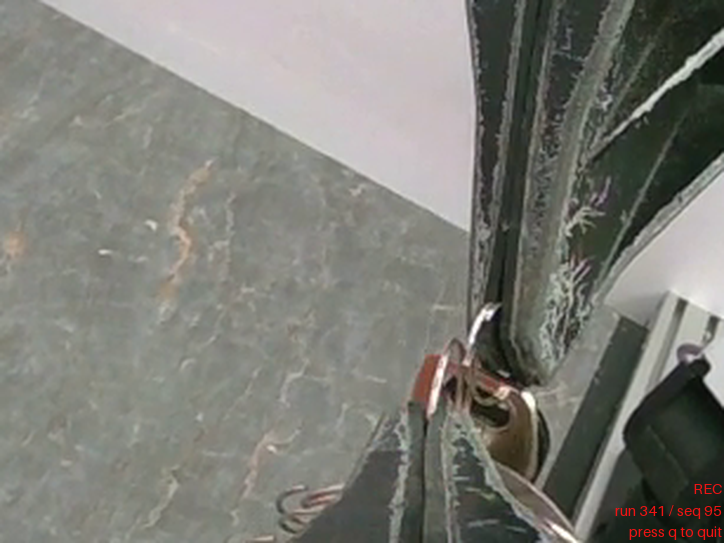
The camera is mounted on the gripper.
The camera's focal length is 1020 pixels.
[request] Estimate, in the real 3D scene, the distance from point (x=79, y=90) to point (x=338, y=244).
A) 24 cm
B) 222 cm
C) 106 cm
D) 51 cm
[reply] A
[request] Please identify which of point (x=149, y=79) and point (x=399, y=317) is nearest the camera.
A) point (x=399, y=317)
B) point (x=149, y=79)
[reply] A
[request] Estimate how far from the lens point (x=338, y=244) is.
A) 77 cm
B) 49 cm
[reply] A
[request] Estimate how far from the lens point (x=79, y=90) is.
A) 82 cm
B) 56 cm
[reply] A
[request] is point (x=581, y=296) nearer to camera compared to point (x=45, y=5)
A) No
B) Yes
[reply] B
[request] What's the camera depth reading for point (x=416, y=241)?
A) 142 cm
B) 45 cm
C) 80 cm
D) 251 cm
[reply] C
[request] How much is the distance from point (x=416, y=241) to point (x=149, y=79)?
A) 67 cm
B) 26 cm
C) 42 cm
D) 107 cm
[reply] B
